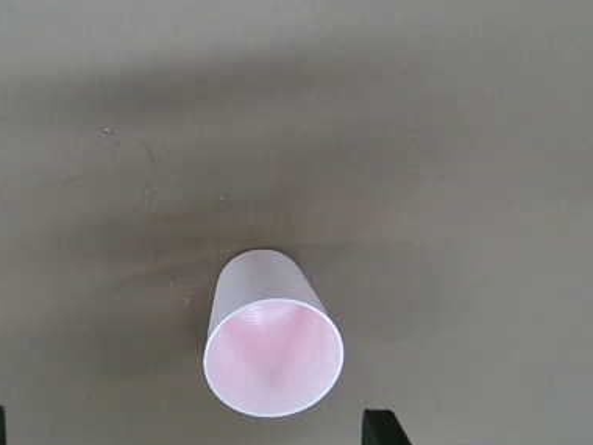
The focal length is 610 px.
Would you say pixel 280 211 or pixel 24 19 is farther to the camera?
pixel 280 211

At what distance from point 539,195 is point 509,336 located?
4.22 inches

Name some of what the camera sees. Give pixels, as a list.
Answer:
- cup [275, 353]

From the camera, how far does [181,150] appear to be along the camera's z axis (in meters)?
0.36

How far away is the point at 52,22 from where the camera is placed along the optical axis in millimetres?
314

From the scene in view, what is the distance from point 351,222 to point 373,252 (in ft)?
0.09

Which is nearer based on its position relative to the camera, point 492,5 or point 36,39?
point 36,39

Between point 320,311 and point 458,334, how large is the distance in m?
0.16

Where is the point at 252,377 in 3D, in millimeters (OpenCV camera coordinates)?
(-27, 92, 364)

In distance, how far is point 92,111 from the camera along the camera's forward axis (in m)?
0.34

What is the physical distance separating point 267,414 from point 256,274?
0.08m

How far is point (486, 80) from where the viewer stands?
1.216ft

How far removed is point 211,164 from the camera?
0.36m

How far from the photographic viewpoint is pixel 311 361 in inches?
14.24

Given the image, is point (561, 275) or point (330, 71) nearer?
point (330, 71)

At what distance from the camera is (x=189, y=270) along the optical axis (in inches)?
15.35

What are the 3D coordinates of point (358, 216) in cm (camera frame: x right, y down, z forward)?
(3.8, -0.4, 39.4)

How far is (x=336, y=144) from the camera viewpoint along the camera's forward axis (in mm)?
371
